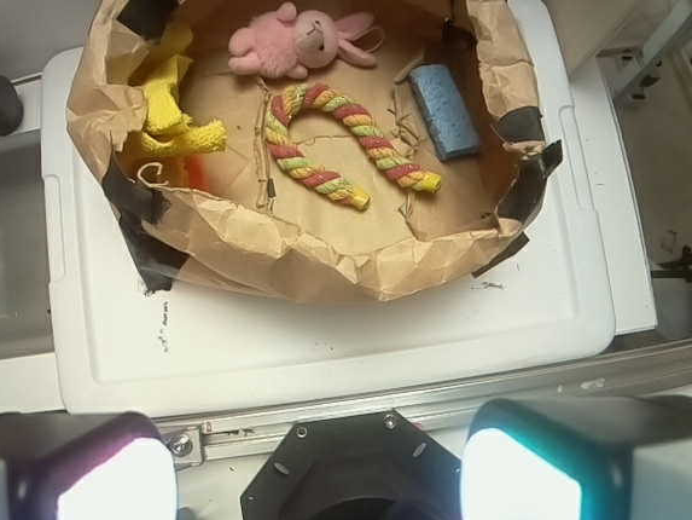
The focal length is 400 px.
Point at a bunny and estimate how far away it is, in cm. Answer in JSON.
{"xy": [285, 42], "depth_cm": 27.4}
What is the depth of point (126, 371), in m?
0.288
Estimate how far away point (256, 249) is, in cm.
17.2
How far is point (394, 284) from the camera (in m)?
0.179
